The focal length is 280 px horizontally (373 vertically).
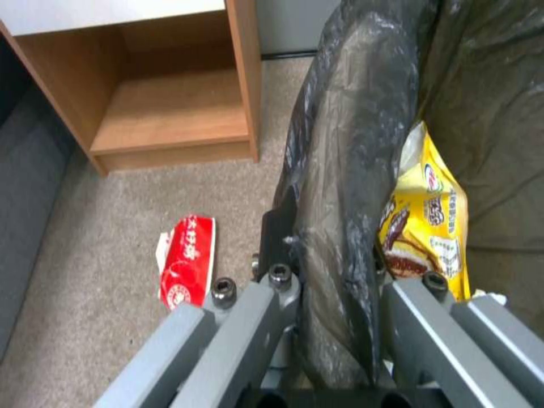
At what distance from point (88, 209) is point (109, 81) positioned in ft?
0.858

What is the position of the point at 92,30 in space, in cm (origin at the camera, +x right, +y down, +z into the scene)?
(-43.9, -33.0, 68.1)

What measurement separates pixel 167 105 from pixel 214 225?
0.289m

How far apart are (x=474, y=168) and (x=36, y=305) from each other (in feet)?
2.465

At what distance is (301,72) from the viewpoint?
0.831m

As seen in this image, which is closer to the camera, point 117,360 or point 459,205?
point 459,205

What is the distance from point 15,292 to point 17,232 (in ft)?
0.294

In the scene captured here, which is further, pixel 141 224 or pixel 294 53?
pixel 294 53

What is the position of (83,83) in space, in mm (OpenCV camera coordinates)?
(-434, -221, 642)

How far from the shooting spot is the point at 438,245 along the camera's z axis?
0.816 feet

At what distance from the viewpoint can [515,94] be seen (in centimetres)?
21.8

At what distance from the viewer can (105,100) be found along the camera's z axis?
2.342ft

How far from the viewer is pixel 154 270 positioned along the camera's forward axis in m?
0.579

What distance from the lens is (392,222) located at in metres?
0.246

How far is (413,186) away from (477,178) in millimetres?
84

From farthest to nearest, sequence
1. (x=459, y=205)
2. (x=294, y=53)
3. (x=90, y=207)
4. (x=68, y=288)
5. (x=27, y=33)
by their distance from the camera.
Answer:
(x=294, y=53) → (x=90, y=207) → (x=68, y=288) → (x=27, y=33) → (x=459, y=205)

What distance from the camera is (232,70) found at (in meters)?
0.749

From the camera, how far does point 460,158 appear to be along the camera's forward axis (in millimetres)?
255

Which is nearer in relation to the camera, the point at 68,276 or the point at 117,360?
the point at 117,360

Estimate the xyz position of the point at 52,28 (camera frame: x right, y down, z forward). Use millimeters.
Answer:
(-372, -233, 473)

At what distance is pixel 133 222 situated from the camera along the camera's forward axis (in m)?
0.638

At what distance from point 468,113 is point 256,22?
2.141ft

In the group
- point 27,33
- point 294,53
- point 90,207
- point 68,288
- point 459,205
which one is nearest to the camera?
point 459,205
